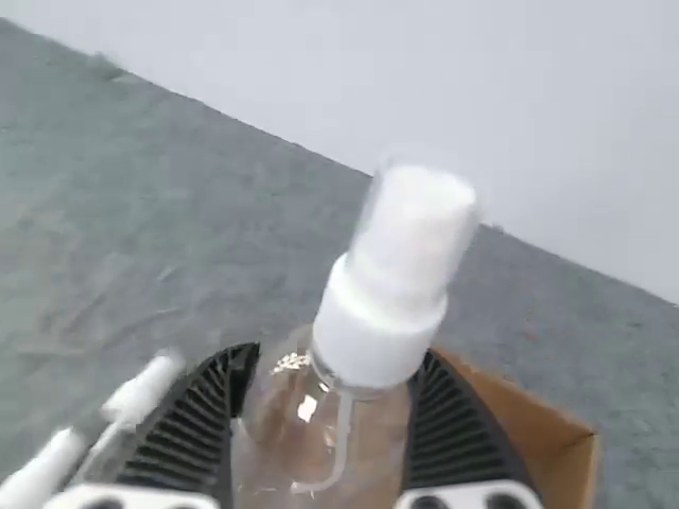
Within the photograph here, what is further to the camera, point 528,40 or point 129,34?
point 129,34

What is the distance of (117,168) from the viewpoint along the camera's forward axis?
0.465 m

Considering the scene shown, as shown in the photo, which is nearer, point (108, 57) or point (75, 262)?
point (75, 262)

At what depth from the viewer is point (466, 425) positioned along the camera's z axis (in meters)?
0.093

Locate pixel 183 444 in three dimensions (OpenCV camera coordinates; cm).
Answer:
(-3.0, 3.4, 8.7)

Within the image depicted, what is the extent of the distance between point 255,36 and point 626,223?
424 mm

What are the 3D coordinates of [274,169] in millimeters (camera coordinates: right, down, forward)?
(-79, -92, 508)

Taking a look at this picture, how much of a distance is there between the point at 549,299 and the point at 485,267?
0.216 feet

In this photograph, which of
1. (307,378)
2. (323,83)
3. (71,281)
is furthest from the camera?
(323,83)

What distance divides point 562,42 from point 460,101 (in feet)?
0.331

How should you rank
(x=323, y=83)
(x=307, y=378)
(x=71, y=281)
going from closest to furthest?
(x=307, y=378)
(x=71, y=281)
(x=323, y=83)

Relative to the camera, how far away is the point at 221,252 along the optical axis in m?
0.422

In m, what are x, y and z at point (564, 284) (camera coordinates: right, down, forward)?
(0.215, 0.029, 0.477)

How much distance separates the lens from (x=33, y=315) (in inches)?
13.71

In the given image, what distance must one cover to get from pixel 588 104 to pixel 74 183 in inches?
18.42

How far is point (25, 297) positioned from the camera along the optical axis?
35.7cm

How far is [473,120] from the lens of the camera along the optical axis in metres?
0.476

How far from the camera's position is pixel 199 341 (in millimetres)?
360

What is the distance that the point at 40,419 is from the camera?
293mm

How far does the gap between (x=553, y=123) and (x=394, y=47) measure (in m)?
0.166

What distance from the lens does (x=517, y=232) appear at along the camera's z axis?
21.03 inches

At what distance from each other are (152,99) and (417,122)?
11.77 inches

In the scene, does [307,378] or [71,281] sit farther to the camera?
[71,281]
